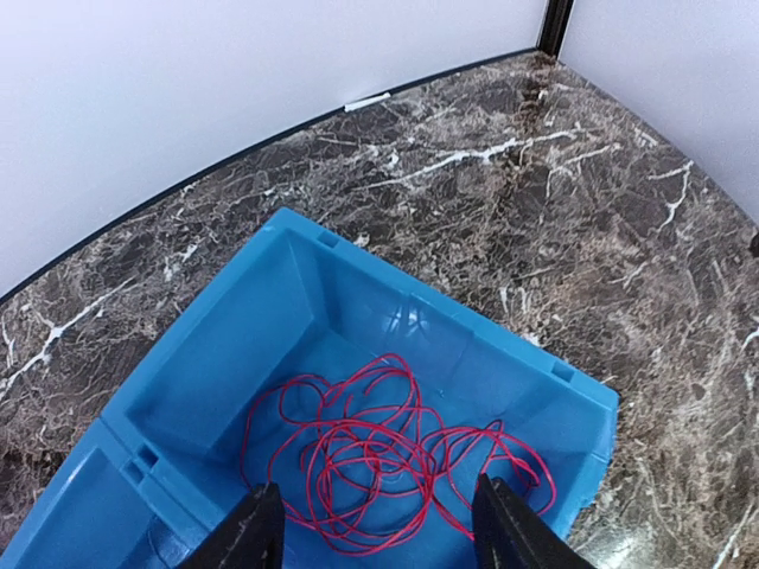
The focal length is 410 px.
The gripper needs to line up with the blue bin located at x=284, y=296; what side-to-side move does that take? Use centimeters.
5.7 cm left.
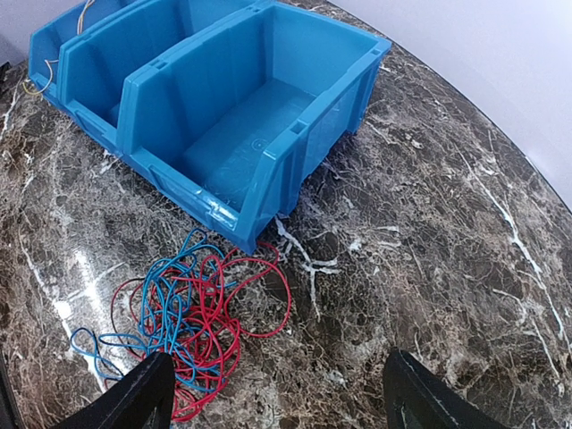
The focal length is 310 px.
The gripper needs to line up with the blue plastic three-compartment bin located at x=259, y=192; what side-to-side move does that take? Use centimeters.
1.2 cm left.
